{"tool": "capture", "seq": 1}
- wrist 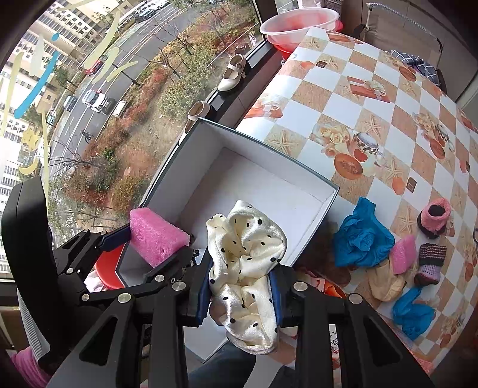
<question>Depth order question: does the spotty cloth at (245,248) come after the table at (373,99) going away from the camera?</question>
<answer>no</answer>
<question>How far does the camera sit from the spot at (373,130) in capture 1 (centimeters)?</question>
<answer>Around 25.4 centimeters.</answer>
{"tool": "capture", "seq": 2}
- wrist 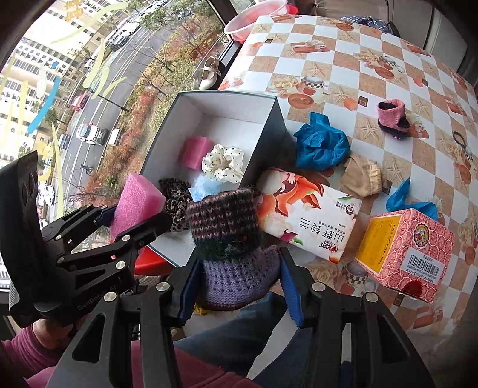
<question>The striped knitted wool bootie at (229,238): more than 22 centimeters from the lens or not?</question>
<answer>no</answer>
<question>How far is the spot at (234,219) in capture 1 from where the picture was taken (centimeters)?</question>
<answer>Its depth is about 10.7 centimeters.</answer>
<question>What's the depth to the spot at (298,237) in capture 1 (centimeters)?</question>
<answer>About 26.7 centimeters.</answer>
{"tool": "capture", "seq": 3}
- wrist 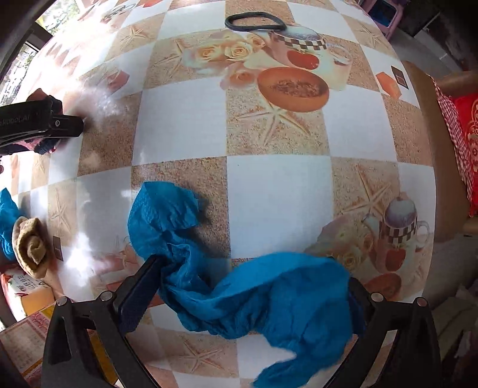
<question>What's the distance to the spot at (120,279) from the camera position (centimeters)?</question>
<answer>Approximately 11.3 centimeters.</answer>
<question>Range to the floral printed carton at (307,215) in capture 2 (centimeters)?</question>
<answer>The depth is 23.0 centimeters.</answer>
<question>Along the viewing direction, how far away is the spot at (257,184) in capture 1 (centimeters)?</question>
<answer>The spot at (257,184) in capture 1 sits about 29.8 centimeters away.</answer>
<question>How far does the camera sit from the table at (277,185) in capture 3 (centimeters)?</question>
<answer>10.9 centimeters from the camera.</answer>
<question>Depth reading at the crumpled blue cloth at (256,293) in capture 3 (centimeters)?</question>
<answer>9.6 centimeters from the camera.</answer>
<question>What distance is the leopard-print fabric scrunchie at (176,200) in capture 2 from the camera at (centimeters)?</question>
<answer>Roughly 33.5 centimeters from the viewpoint.</answer>
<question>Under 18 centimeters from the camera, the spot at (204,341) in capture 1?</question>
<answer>no</answer>
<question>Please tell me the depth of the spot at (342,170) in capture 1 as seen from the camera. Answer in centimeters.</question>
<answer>Somewhere near 26.5 centimeters.</answer>
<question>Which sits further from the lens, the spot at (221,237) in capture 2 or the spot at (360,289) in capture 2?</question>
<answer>The spot at (360,289) in capture 2 is further away.</answer>
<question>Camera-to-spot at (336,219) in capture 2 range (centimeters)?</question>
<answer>Roughly 21.7 centimeters.</answer>
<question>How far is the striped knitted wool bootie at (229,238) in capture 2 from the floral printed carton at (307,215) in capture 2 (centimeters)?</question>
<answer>~16.7 centimeters</answer>
